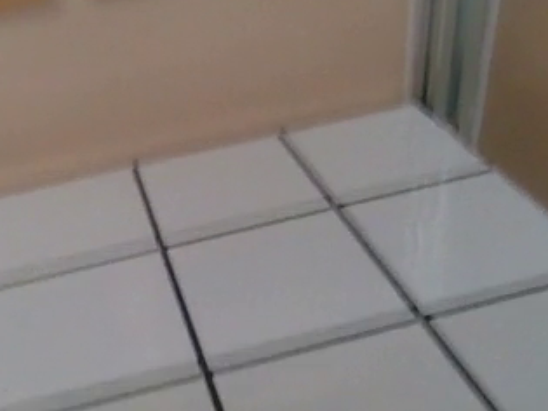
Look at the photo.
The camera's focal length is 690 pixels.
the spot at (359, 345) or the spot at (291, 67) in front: The spot at (359, 345)
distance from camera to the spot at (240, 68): 0.486 metres
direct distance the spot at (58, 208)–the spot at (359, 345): 0.211 metres
